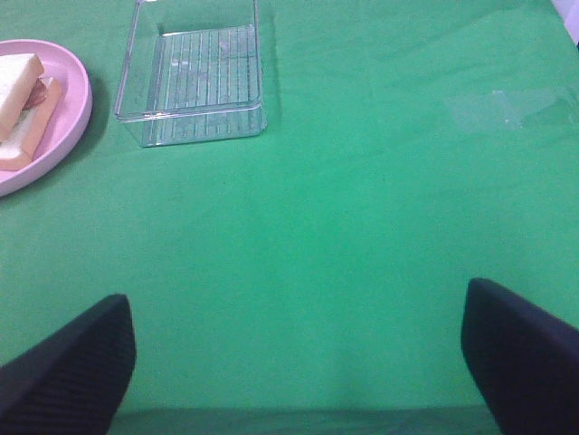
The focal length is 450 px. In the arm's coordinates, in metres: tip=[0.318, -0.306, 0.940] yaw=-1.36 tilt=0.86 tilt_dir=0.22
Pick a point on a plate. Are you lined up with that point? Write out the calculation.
Plate: pixel (69, 120)
Spot straight below the gripper: (285, 396)
Offset right in the image ≈ -0.215 m
Offset up in the image ≈ 0.262 m
Image right, in the arm's axes = (cos(yaw), sin(yaw)) = (cos(-1.36), sin(-1.36)) = (0.209, -0.978)
Image up, in the arm's axes = (-sin(yaw), cos(yaw)) = (0.978, 0.209)
Move = offset right × image right + offset up × image up = -0.215 × (0.209, -0.978) + 0.262 × (0.978, 0.209) = (0.211, 0.265) m
Target = tip + move = (0.318, -0.306) + (0.211, 0.265) = (0.529, -0.041) m
Length of the move = √(0.211² + 0.265²) = 0.339 m
Lined up (within 0.02 m)? 0.339 ≥ 0.02, so no
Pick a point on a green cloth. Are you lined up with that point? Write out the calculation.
Green cloth: pixel (294, 262)
Spot straight below the gripper: (285, 396)
Offset right in the image ≈ 0.008 m
Offset up in the image ≈ 0.099 m
Image right, in the arm's axes = (cos(yaw), sin(yaw)) = (cos(-1.36), sin(-1.36)) = (0.209, -0.978)
Image up, in the arm's axes = (-sin(yaw), cos(yaw)) = (0.978, 0.209)
Move = offset right × image right + offset up × image up = 0.008 × (0.209, -0.978) + 0.099 × (0.978, 0.209) = (0.098, 0.013) m
Target = tip + move = (0.318, -0.306) + (0.098, 0.013) = (0.416, -0.293) m
Length of the move = √(0.098² + 0.013²) = 0.099 m
Lined up (within 0.02 m)? 0.099 ≥ 0.02, so no
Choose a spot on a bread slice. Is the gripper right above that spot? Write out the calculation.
Bread slice: pixel (16, 149)
Spot straight below the gripper: (285, 396)
Offset right in the image ≈ -0.242 m
Offset up in the image ≈ 0.210 m
Image right, in the arm's axes = (cos(yaw), sin(yaw)) = (cos(-1.36), sin(-1.36)) = (0.209, -0.978)
Image up, in the arm's axes = (-sin(yaw), cos(yaw)) = (0.978, 0.209)
Move = offset right × image right + offset up × image up = -0.242 × (0.209, -0.978) + 0.210 × (0.978, 0.209) = (0.155, 0.281) m
Target = tip + move = (0.318, -0.306) + (0.155, 0.281) = (0.473, -0.025) m
Length of the move = √(0.155² + 0.281²) = 0.321 m
Lined up (within 0.02 m)? 0.321 ≥ 0.02, so no
